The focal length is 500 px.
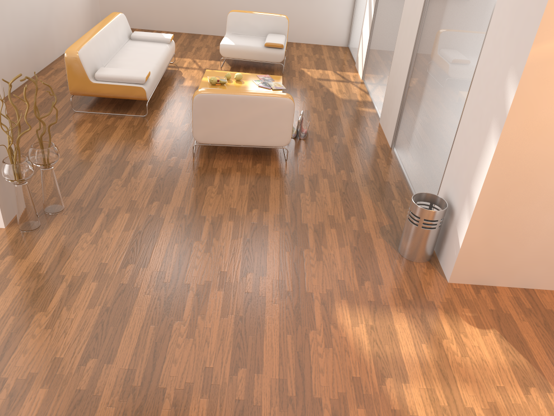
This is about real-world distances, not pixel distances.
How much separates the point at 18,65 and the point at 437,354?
551cm

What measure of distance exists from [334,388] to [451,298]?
1157 mm

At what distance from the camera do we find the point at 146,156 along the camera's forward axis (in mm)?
4638

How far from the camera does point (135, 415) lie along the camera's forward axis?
2404 millimetres

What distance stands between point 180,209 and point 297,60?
459 cm

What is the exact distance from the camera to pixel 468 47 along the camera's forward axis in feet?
11.4

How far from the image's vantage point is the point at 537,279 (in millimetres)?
3439

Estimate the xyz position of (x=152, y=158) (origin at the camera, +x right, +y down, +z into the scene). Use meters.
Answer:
(-1.16, -0.46, 4.62)

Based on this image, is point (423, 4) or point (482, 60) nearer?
point (482, 60)

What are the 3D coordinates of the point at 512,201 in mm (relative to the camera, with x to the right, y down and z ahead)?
(1467, -40, 3102)

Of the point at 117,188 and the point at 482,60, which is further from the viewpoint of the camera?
the point at 117,188

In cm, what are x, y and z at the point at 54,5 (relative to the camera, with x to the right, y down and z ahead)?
(-298, -270, 660)

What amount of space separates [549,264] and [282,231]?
187 cm

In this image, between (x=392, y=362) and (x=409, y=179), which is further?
(x=409, y=179)

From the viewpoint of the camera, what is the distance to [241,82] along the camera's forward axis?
6166mm

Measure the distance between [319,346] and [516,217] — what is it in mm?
1502

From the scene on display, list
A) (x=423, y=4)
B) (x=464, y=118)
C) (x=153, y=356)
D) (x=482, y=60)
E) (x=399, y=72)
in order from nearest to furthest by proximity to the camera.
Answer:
1. (x=153, y=356)
2. (x=482, y=60)
3. (x=464, y=118)
4. (x=423, y=4)
5. (x=399, y=72)

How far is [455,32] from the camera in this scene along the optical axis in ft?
12.3

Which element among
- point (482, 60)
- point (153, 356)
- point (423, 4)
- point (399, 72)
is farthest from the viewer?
point (399, 72)

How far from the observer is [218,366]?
2.69 meters

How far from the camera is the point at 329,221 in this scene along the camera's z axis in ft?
13.0

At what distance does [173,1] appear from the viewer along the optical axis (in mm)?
8297

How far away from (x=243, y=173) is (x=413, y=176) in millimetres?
1536
